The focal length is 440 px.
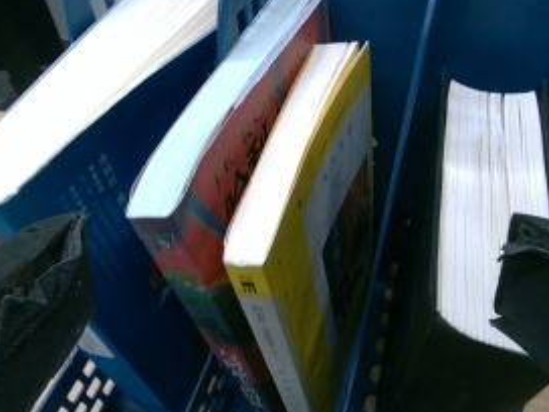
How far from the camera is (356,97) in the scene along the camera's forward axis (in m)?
0.23

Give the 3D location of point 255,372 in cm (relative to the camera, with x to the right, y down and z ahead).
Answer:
(-1.0, 8.1, 21.4)

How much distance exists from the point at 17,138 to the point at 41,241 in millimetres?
106

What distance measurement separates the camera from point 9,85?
1.61 meters

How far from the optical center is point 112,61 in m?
0.19

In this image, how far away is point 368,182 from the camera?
292mm

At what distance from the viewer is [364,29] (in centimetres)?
25.2

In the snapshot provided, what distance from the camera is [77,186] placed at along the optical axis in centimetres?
16.7

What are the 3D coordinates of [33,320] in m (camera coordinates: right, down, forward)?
(-0.038, 0.018, 0.067)

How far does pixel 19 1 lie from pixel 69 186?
62.61 inches

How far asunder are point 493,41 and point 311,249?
150 mm

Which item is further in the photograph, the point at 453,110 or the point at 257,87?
the point at 453,110

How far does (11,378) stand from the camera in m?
0.06

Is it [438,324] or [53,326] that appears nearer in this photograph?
[53,326]

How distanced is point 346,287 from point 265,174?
0.14 m

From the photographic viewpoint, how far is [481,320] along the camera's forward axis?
139 mm

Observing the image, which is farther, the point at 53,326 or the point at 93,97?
the point at 93,97

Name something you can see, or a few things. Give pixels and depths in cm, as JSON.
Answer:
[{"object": "black book", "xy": [481, 223], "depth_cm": 16.6}]
